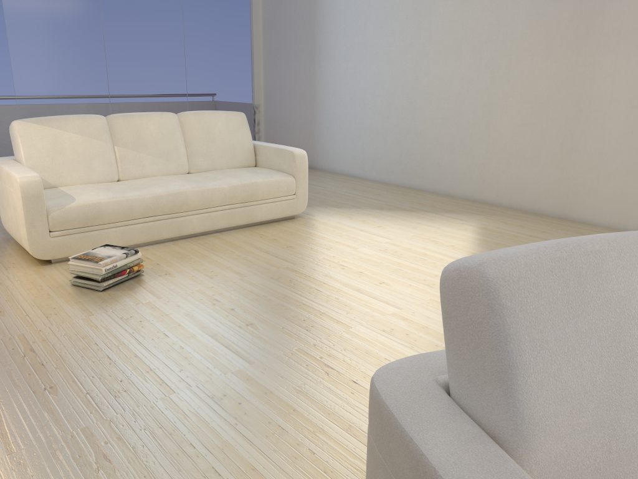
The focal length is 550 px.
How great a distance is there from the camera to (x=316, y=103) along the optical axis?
6920mm

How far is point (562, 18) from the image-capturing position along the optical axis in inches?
174

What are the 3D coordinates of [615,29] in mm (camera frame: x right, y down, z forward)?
(2221, -1572, 4143)

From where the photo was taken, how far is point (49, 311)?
2757 millimetres

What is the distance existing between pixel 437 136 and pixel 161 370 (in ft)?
13.6

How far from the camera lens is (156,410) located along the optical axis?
1.95m

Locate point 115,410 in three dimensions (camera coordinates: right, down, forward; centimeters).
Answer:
(-72, 60, 195)

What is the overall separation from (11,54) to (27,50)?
0.17m

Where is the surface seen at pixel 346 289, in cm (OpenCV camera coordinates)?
(15, 28, 308)

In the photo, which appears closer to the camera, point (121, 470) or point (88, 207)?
point (121, 470)

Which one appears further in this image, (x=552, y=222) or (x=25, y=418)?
(x=552, y=222)

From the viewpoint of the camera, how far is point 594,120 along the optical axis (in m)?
4.37

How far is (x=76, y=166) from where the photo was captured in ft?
12.9

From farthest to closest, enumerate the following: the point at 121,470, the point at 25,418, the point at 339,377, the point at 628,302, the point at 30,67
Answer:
the point at 30,67, the point at 339,377, the point at 25,418, the point at 121,470, the point at 628,302

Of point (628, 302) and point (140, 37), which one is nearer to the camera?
point (628, 302)

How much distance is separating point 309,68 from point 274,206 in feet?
10.2

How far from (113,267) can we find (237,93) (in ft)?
16.4

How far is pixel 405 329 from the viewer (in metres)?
2.60

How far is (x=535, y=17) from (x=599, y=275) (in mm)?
4332

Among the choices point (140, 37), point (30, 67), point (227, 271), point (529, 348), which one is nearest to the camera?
point (529, 348)

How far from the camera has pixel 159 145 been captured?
432 cm

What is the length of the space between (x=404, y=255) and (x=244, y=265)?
1064 millimetres

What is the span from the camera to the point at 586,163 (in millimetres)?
4476
